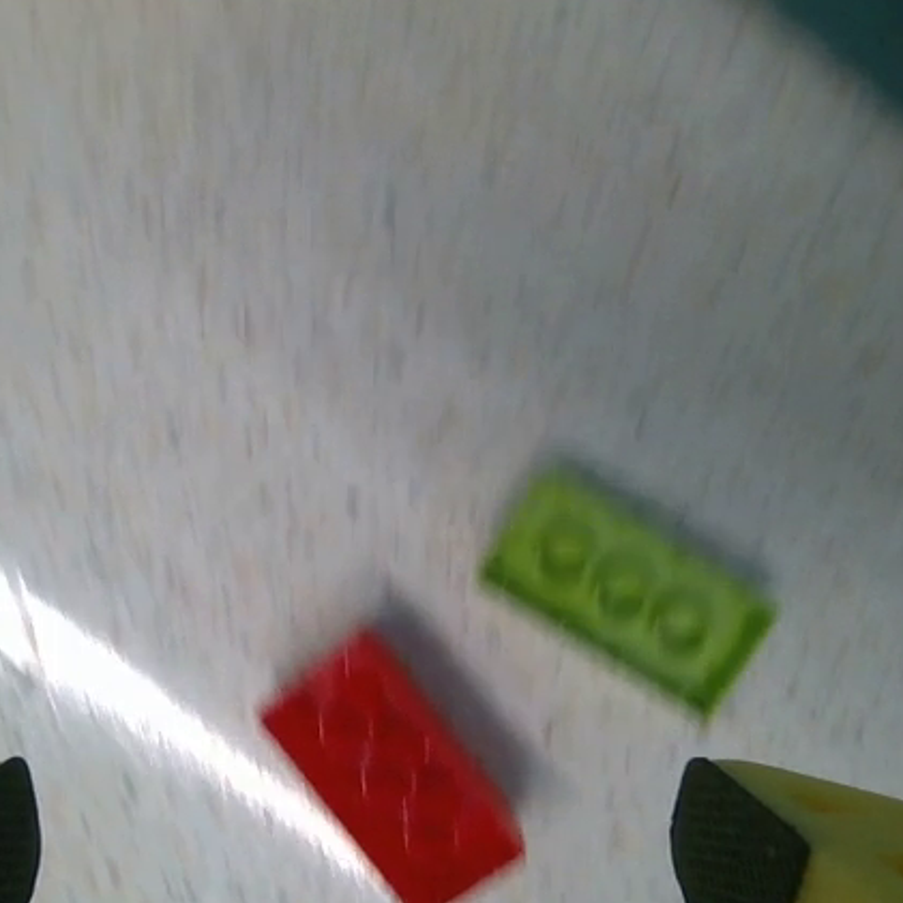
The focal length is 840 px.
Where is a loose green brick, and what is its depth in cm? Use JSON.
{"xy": [629, 590], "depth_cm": 19.8}
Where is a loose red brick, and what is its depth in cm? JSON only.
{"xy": [393, 773], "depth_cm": 19.4}
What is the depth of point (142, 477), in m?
0.220
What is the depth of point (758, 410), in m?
0.201
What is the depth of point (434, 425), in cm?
21.1
